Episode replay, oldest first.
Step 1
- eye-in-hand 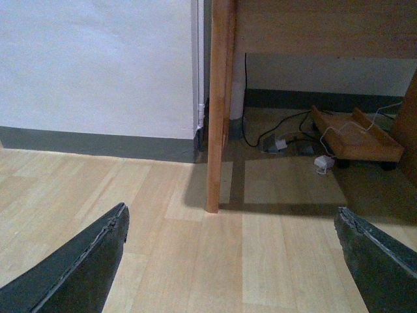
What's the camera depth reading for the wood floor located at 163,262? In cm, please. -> It's about 67.5 cm away.
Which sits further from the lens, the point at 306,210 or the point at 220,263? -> the point at 306,210
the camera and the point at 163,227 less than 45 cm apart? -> No
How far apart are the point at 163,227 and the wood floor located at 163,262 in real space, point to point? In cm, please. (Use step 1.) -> ~12.4 cm
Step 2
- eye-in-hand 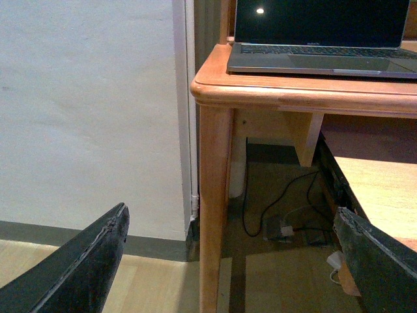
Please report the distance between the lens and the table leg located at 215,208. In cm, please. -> 40.9 cm.
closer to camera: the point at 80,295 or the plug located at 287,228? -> The point at 80,295, by the look of it.
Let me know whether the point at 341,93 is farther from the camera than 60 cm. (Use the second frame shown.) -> No
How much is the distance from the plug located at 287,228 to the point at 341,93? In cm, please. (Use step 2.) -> About 90.3 cm apart.
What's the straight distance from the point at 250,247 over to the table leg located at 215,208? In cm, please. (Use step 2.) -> 69.7 cm or so.
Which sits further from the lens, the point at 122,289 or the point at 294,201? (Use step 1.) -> Looks like the point at 294,201.
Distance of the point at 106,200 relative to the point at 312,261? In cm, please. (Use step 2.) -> Looks like 78.0 cm.
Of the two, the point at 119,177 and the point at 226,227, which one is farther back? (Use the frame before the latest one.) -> The point at 119,177, I'd say.
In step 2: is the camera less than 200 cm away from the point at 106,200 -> Yes
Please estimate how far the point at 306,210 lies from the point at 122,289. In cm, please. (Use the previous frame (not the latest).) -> Best guess: 59.5 cm.
